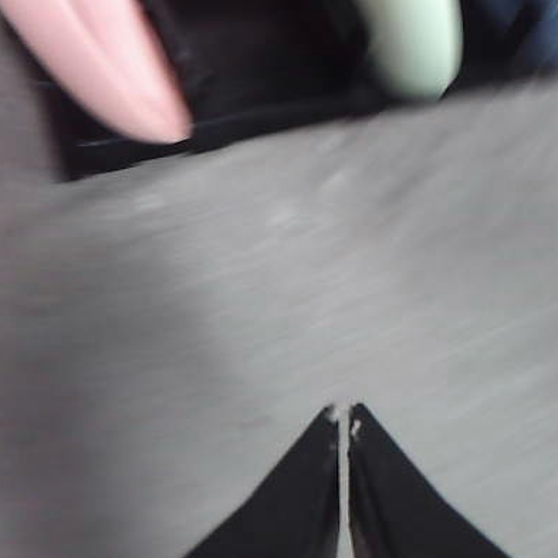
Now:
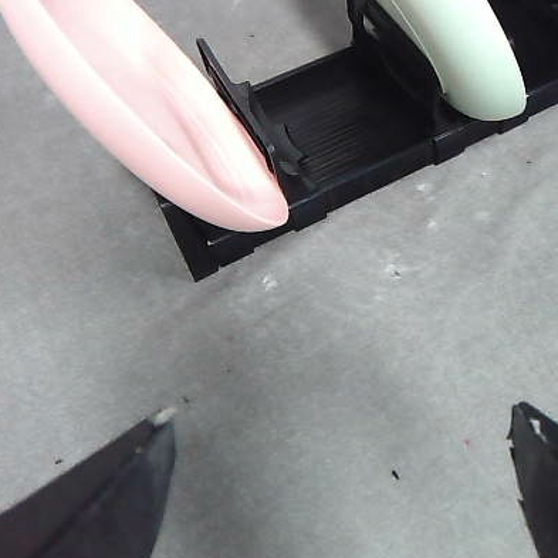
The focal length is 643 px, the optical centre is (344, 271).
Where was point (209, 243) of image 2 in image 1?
[85, 144]
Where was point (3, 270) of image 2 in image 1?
out of view
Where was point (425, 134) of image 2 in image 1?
[344, 86]
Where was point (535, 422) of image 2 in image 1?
on the gripper
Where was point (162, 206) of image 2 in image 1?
[41, 86]
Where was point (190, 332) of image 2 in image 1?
[46, 239]
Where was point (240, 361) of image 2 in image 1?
[100, 281]
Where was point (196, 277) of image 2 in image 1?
[64, 178]
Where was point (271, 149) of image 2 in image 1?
[186, 55]
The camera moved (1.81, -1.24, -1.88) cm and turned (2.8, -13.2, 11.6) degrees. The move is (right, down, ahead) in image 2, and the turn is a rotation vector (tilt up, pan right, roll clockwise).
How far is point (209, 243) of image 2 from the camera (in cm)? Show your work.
In image 1: (85, 144)
Lens distortion: small
Corrected for the turn = (85, 144) rotated by (-2.8, 13.2, -11.6) degrees = (230, 220)
Shift in y = 220 - 243 = -23 px
Pixels from centre = 220 - 271 = -51 px
Depth = (focal length · move down - pixels from centre · move ahead) / shift = (643 · (-1.24) - (-51) · (-1.88)) / (-23) = (-797.32 - 95.88) / (-23) = -893.2 / (-23) = 38.8 cm
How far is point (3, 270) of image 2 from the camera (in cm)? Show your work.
In image 1: out of view, so can't triangulate
Estimated depth ≈ 40.6 cm
